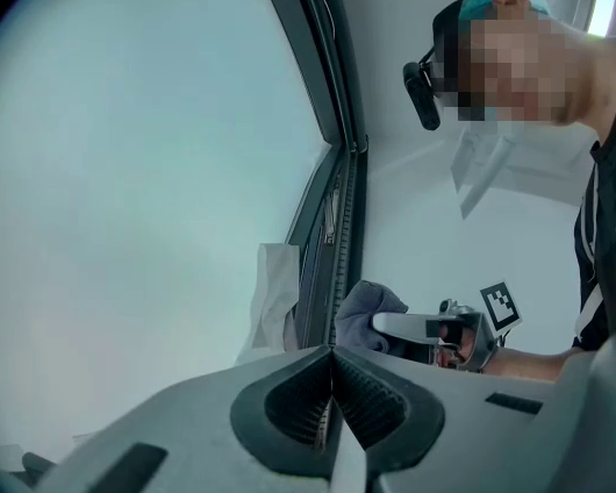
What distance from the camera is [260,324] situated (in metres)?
0.305

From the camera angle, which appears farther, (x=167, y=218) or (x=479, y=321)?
(x=167, y=218)

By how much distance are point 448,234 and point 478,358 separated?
12.36 inches

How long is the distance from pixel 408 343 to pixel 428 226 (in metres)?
0.312

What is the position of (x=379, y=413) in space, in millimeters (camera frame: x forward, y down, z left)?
(54, 74, -30)

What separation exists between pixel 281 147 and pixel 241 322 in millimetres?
368

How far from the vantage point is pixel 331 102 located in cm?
37.7

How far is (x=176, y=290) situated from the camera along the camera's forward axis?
0.668 ft

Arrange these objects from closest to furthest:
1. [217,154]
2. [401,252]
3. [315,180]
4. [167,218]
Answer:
[167,218], [217,154], [401,252], [315,180]

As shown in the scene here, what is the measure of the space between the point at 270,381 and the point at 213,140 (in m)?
0.293

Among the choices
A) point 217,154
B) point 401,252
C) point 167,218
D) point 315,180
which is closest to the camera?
point 167,218

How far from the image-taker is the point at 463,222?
335 millimetres

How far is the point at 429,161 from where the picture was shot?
1.425 feet

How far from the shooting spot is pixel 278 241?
0.393 metres

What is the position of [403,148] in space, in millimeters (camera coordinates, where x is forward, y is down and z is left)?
(484, -327, -302)

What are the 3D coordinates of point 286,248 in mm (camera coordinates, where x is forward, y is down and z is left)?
(367, 3, 45)

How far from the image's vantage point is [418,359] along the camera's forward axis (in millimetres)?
171

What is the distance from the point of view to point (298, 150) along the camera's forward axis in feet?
1.341

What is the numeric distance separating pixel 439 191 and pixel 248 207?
47.2cm

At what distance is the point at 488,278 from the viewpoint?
26.4 centimetres

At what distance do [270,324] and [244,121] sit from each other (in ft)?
1.186

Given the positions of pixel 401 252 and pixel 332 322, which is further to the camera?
pixel 401 252

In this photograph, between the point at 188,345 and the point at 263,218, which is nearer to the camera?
the point at 188,345
